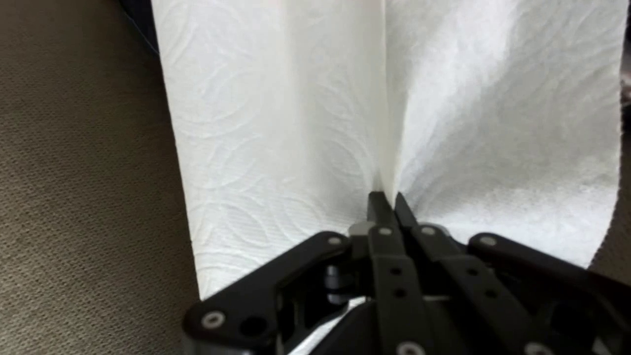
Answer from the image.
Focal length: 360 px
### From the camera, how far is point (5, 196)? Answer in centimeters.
26 cm.

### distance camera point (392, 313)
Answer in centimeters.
8 cm.

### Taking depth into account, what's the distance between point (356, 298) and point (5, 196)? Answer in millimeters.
280 mm.

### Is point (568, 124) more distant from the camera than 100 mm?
Yes.

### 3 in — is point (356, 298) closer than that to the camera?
No.

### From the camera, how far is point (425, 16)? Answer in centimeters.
16 cm.

